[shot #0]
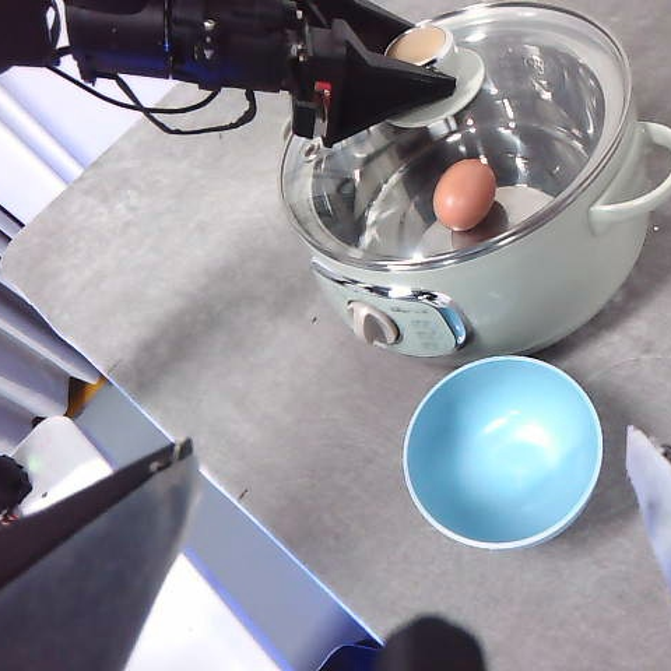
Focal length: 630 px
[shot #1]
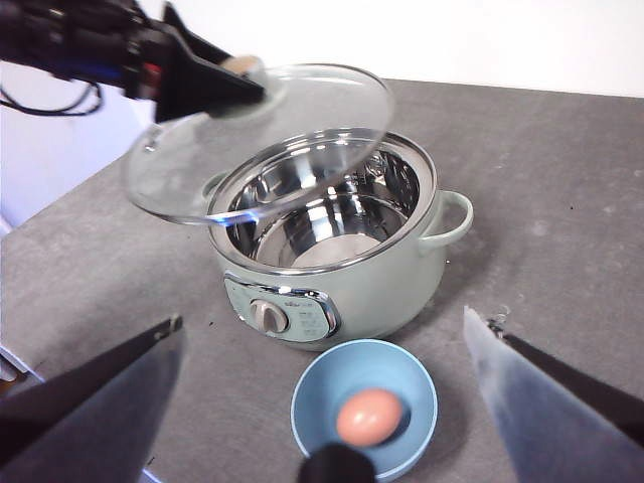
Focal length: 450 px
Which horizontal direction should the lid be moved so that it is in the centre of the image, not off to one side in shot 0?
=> left
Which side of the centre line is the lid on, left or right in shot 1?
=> left
